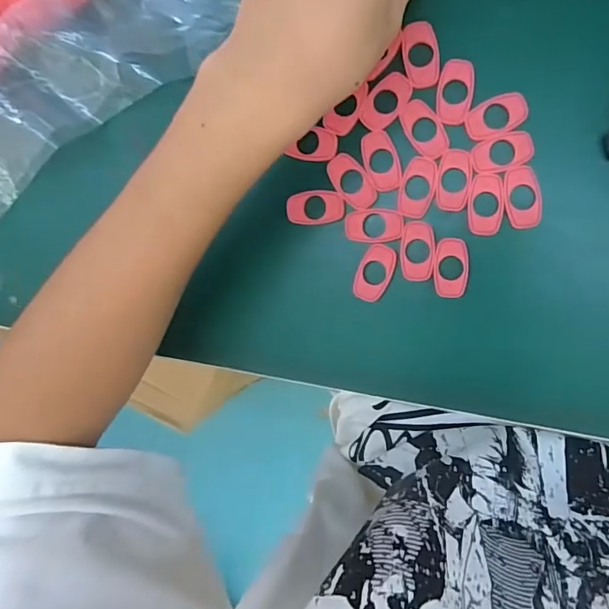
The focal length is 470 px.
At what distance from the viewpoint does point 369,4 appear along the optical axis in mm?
186

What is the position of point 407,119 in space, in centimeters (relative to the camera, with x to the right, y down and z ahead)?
(5.8, -9.9, 24.3)

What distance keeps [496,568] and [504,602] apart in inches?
0.72

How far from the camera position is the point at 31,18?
275mm

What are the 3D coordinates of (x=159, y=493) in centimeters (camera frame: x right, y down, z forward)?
(-7.3, 10.4, 28.3)

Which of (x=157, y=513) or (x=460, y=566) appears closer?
(x=460, y=566)

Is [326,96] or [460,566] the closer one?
[326,96]

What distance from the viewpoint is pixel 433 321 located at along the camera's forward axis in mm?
308

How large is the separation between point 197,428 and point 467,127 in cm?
65.0

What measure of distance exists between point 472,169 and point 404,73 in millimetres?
63

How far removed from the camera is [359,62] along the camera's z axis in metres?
0.20

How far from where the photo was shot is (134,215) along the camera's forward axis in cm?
21.7

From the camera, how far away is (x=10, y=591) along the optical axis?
0.673 ft

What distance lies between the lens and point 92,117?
29.7 cm

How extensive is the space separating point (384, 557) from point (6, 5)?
348 mm

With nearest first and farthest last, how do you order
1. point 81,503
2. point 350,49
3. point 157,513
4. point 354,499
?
point 350,49 → point 81,503 → point 157,513 → point 354,499

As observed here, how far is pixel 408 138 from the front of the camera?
244 mm

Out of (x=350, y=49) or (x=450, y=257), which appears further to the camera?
(x=450, y=257)

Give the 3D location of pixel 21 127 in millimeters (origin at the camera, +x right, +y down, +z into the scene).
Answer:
(-145, -96, 287)

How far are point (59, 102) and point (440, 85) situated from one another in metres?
0.21

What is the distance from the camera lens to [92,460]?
0.25 meters

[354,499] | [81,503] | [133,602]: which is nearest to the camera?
[133,602]

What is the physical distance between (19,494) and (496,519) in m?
0.25
